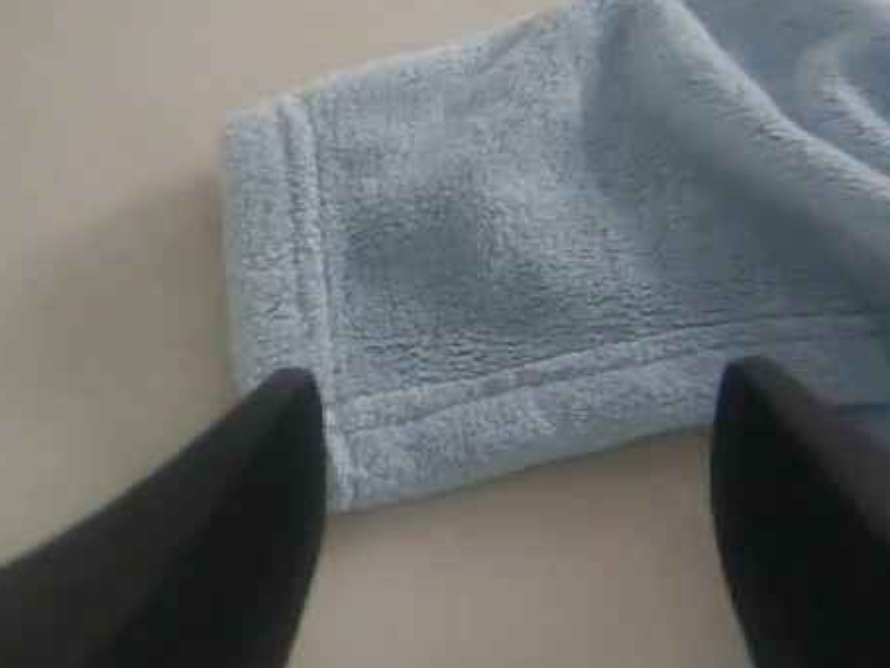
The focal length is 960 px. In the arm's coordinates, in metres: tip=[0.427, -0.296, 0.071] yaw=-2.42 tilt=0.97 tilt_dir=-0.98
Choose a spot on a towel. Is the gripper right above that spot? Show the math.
Towel: at (517, 234)
Going straight down, the gripper lands at: (446, 628)
Gap right in the image ≈ 0.014 m
Gap up in the image ≈ 0.092 m
Image right, in the arm's axes = (cos(yaw), sin(yaw)) = (cos(-2.42), sin(-2.42)) = (-0.751, -0.661)
Image up, in the arm's axes = (-sin(yaw), cos(yaw)) = (0.661, -0.751)
Move = gap right × image right + gap up × image up = 0.014 × (-0.751, -0.661) + 0.092 × (0.661, -0.751) = (0.050, -0.078) m
New position = tip + move = (0.427, -0.296) + (0.050, -0.078) = (0.477, -0.374) m
Length of the move = √(0.050² + (-0.078)²) = 0.093 m
Lined up (within 0.02 m)? 0.093 ≥ 0.02, so no
